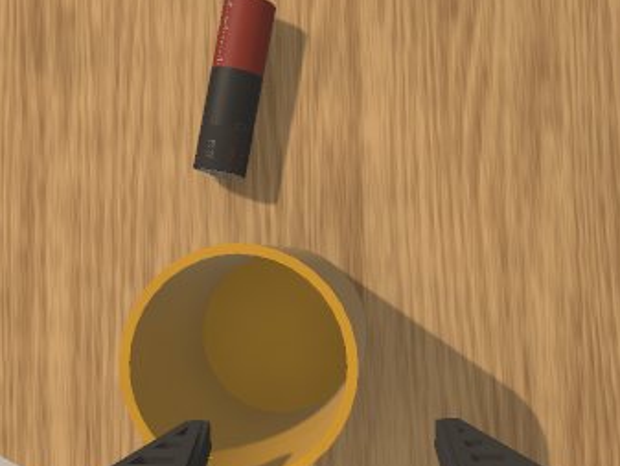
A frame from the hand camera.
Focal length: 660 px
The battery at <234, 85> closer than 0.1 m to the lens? no
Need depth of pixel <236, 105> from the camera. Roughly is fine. about 0.25 m
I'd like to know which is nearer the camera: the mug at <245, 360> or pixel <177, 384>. pixel <177, 384>
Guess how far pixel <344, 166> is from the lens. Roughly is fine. about 0.27 m
